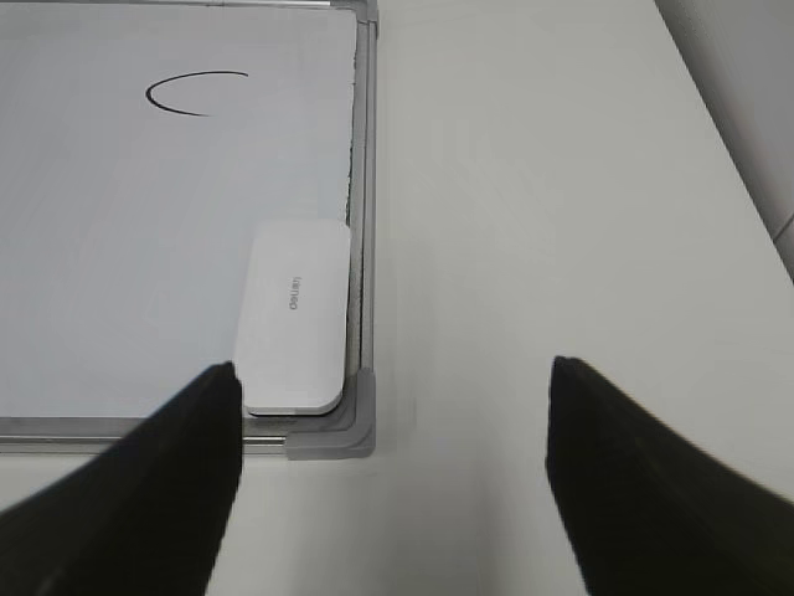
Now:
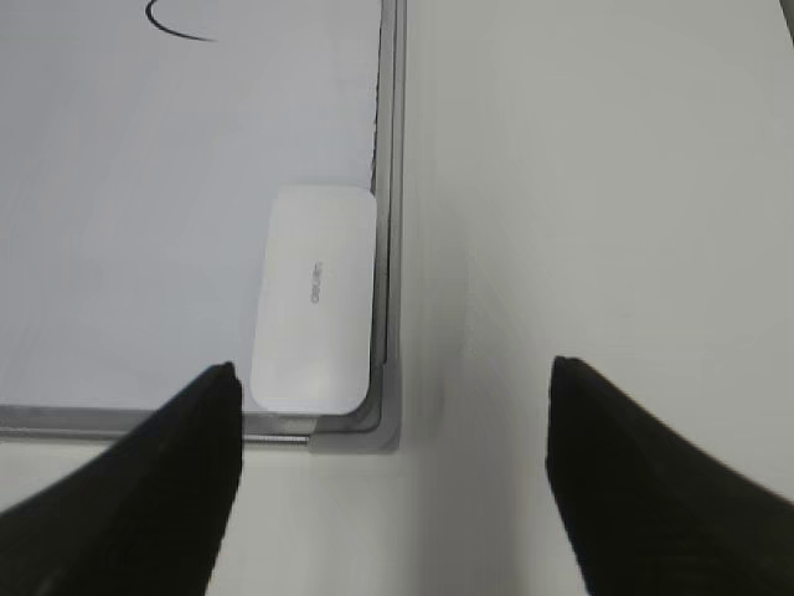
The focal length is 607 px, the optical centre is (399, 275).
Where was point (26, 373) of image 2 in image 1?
[9, 388]
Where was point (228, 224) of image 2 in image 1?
[213, 257]
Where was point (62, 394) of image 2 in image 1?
[43, 407]
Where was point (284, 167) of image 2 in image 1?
[267, 210]
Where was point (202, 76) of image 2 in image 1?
[195, 141]
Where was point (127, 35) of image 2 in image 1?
[128, 111]
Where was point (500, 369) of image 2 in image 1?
[469, 377]
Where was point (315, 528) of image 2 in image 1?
[291, 529]
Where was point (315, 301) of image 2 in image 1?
[294, 308]
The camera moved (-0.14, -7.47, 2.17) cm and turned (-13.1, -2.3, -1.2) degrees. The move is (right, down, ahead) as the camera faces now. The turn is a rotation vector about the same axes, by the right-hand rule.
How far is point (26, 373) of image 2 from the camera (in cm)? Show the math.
In image 1: (9, 388)
Lens distortion: small
Without the rotation = (9, 388) rotated by (13.1, 2.3, 1.2) degrees = (47, 239)
Parallax in y = 239 - 373 = -134 px
Pixels from centre = 239 - 275 = -36 px
Depth = (focal length × move down - pixels from centre × move ahead) / parallax = (607 × (-7.47) - (-36) × 2.17) / (-134) = (-4534.29 - (-78.12)) / (-134) = -4456.17 / (-134) = 33.3 cm
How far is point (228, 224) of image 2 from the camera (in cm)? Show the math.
In image 1: (213, 257)
Lens distortion: small
Without the rotation = (213, 257) rotated by (13.1, 2.3, 1.2) degrees = (235, 112)
Parallax in y = 112 - 224 = -112 px
Pixels from centre = 112 - 275 = -163 px
Depth = (focal length × move down - pixels from centre × move ahead) / parallax = (607 × (-7.47) - (-163) × 2.17) / (-112) = (-4534.29 - (-353.71)) / (-112) = -4180.58 / (-112) = 37.3 cm
